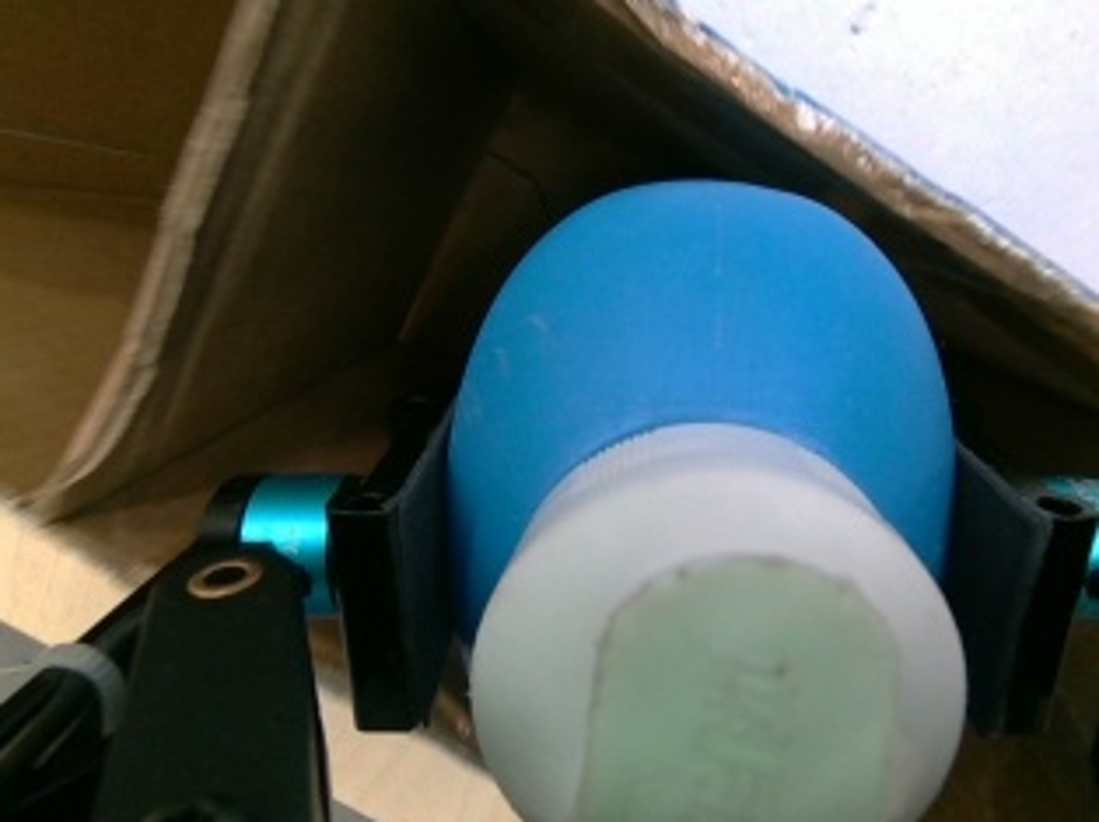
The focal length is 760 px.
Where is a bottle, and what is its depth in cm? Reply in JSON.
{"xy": [796, 729], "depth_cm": 5.8}
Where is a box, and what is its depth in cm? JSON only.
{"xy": [215, 201], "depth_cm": 9.5}
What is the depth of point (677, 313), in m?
0.085
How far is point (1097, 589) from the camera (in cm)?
8.3
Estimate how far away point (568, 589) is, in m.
0.060
